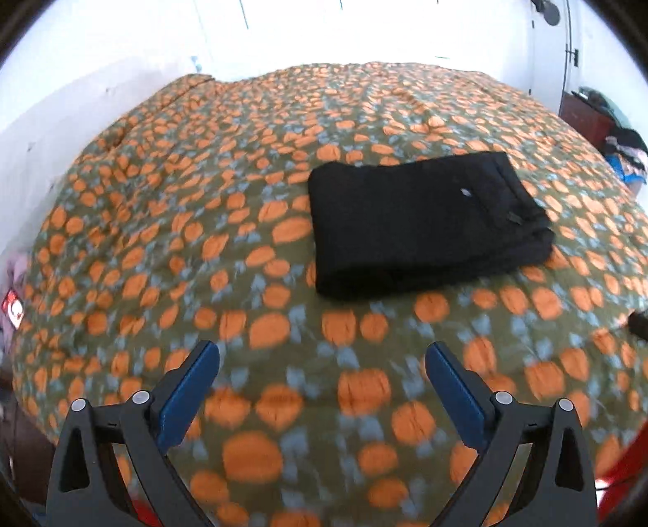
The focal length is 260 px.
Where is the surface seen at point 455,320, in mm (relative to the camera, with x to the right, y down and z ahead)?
(120, 51, 208)

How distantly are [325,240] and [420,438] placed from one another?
8.42 inches

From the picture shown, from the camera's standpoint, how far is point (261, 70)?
111.9 cm

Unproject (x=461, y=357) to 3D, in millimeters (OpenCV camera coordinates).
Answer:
(119, 80, 186)

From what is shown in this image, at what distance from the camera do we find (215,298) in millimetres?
267

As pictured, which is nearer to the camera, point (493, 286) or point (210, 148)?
point (493, 286)

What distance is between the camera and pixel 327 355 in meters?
0.210

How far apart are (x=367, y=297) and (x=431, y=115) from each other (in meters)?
0.506

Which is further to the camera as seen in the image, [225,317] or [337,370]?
[225,317]

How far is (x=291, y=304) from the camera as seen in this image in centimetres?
24.8

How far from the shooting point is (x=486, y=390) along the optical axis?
0.066 metres

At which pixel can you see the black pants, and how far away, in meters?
(423,222), 0.268 meters

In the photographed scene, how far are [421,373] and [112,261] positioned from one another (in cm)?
48.9

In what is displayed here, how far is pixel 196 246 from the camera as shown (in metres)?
0.341

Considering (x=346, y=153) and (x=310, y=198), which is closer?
(x=310, y=198)

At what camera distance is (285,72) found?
1061 mm

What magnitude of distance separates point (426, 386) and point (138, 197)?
2.073ft

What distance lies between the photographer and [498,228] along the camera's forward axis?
0.242 meters
